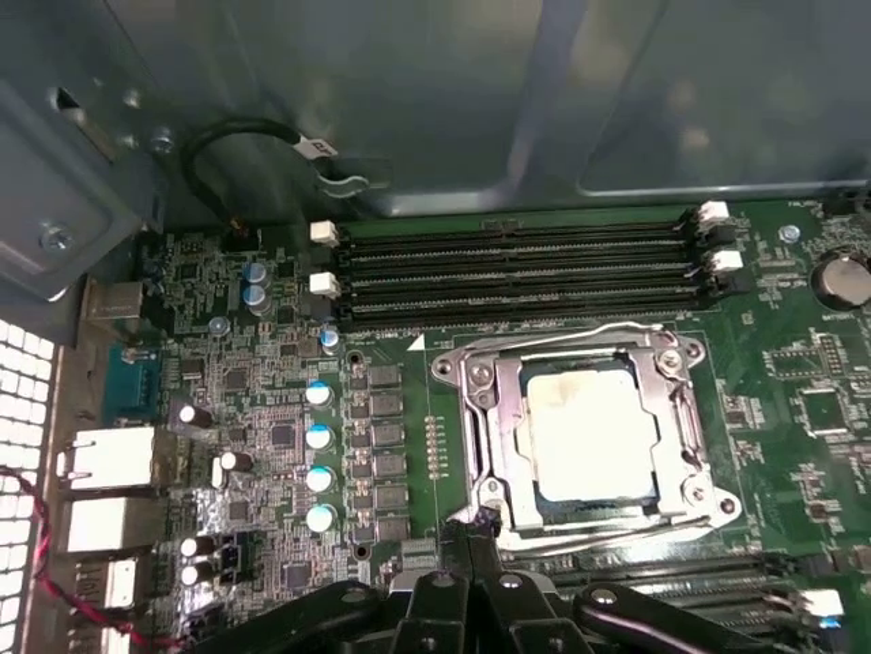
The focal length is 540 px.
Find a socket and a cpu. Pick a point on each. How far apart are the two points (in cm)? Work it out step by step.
Socket: at (470, 395), depth: about 19.3 cm
Cpu: at (595, 432), depth: about 18.7 cm
Gap in the image plane: about 4.5 cm
Depth gap = 19.3 - 18.7 = 0.6 cm
Straight-line distance = sqrt(gap in the image plane^2 + depth gap^2) = sqrt(4.5^2 + 0.6^2) = 4.5 cm
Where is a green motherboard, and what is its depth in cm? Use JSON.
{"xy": [804, 341], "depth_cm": 20.9}
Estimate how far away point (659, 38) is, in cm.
14.4
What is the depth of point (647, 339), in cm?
20.3
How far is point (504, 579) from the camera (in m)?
0.109
